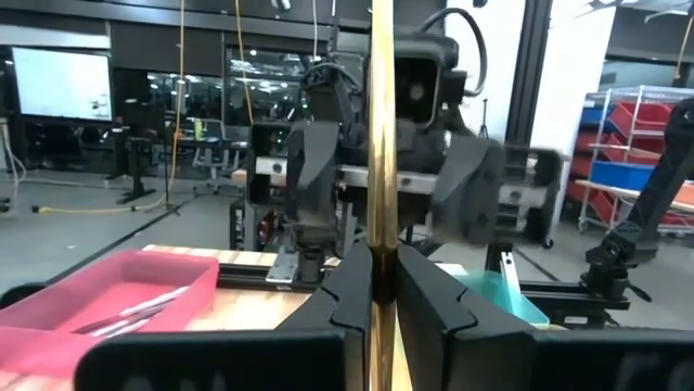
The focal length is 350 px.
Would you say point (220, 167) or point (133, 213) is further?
point (220, 167)

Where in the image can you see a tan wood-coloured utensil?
(378,129)

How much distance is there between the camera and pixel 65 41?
3.85 metres

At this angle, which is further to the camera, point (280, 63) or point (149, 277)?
point (280, 63)

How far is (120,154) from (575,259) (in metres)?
4.99

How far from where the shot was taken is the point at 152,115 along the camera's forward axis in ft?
12.35

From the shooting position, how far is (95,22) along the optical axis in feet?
12.64

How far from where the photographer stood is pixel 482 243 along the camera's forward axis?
0.20 meters

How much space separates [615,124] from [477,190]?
4.59 metres

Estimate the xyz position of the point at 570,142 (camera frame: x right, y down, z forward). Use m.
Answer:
(2.517, -0.641, 3.986)

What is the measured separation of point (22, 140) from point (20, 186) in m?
0.55

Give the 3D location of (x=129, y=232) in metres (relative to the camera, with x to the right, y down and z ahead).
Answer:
(-1.888, 0.290, 2.978)

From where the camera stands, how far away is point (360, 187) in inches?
8.72

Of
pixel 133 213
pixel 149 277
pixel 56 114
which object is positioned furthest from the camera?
pixel 56 114

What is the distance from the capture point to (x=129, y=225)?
10.321 feet

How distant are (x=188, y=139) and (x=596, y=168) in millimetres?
4195

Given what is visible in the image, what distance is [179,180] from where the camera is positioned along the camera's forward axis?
14.653 ft

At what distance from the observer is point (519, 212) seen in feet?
0.68
